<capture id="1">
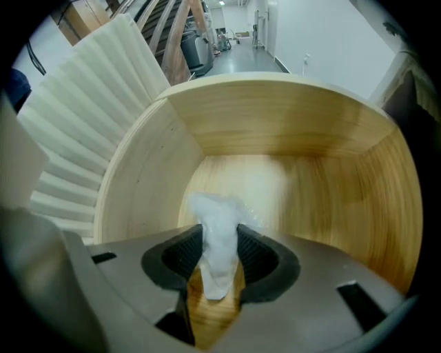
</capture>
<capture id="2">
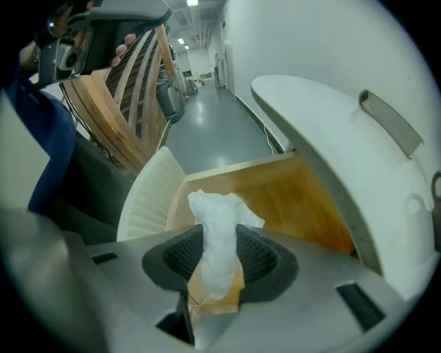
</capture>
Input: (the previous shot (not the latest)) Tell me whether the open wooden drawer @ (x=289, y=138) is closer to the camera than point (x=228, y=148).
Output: yes
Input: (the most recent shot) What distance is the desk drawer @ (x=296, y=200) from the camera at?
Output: The desk drawer @ (x=296, y=200) sits about 0.232 m away.
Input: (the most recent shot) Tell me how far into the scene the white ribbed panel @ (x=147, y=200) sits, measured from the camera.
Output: It's 0.123 m away.
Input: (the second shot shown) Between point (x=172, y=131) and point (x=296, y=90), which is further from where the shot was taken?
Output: Point (x=172, y=131) sits farther back.
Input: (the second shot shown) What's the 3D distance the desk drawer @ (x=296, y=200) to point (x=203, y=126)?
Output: 1.494 m or so.
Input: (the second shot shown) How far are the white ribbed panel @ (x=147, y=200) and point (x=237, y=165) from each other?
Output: That's roughly 0.161 m.
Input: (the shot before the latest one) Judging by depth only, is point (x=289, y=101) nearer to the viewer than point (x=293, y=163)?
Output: yes
